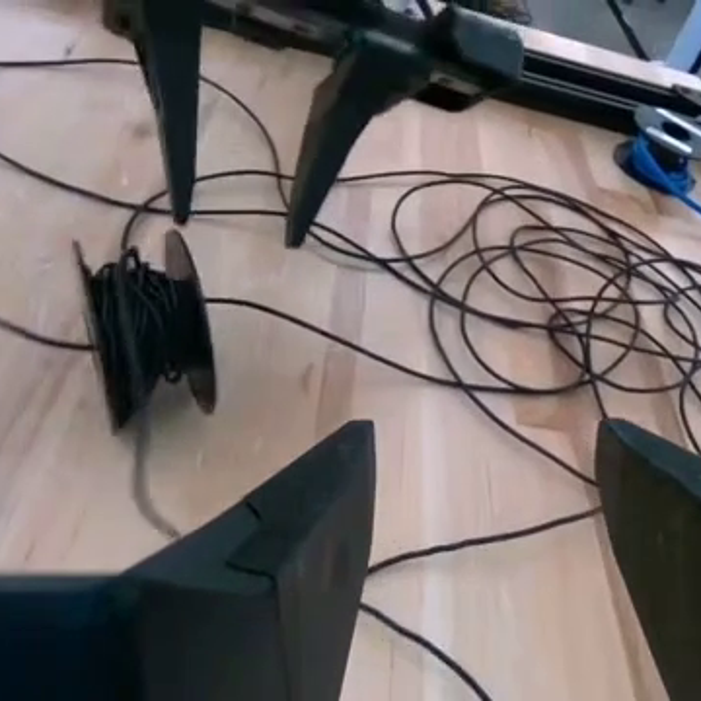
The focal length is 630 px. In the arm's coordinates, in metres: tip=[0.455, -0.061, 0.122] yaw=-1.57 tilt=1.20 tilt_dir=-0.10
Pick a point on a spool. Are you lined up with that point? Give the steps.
Spool: pixel (148, 339)
Going straight down, the gripper lands at: (356, 696)
Gap right in the picture ≈ -0.087 m
Gap up in the picture ≈ 0.087 m
Picture right, in the arm's axes = (cos(yaw), sin(yaw)) = (cos(-1.57), sin(-1.57)) = (0.001, -1.000)
Picture up, in the arm's axes = (-sin(yaw), cos(yaw)) = (1.000, 0.001)
Move = gap right * picture right + gap up * picture up = -0.087 * (0.001, -1.000) + 0.087 * (1.000, 0.001) = (0.087, 0.087) m
New position = tip + move = (0.455, -0.061) + (0.087, 0.087) = (0.542, 0.026) m
Length of the move = sqrt(0.087^2 + 0.087^2) = 0.123 m
Lined up (within 0.02 m)? 0.123 >= 0.02, so no
